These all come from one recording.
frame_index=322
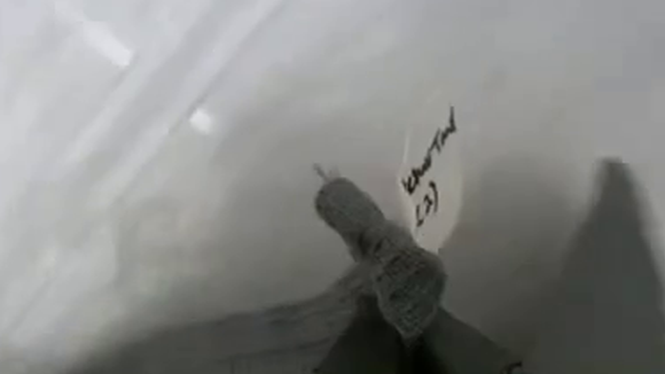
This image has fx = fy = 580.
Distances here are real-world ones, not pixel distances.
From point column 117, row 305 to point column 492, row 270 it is 11.9 centimetres.
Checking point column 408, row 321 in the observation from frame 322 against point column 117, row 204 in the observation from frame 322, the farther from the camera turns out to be point column 117, row 204 in the observation from frame 322.
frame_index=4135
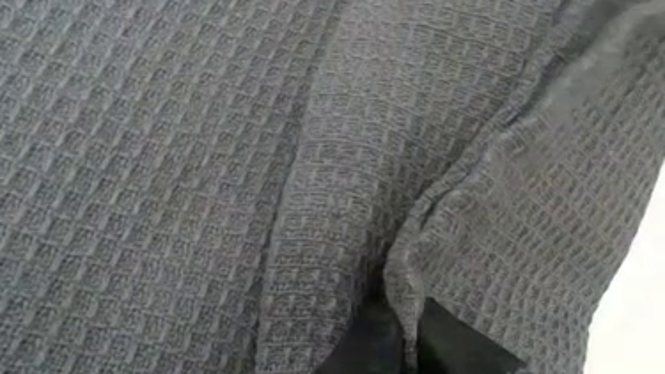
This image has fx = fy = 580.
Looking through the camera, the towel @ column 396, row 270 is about 10.2 centimetres away.
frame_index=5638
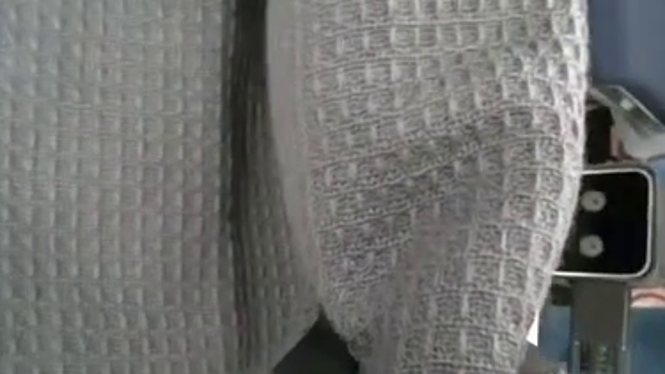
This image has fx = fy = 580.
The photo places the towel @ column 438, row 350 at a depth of 6.8 centimetres.
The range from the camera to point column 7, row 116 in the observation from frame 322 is 17.0 centimetres.
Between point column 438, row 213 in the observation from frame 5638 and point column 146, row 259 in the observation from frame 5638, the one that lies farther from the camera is point column 146, row 259 in the observation from frame 5638.
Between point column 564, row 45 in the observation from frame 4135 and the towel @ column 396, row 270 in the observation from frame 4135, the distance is 7.3 centimetres.
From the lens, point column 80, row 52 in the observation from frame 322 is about 17.2 centimetres away.
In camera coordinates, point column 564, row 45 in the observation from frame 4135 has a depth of 13.6 centimetres.
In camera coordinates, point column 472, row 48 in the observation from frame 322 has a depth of 18.3 centimetres.
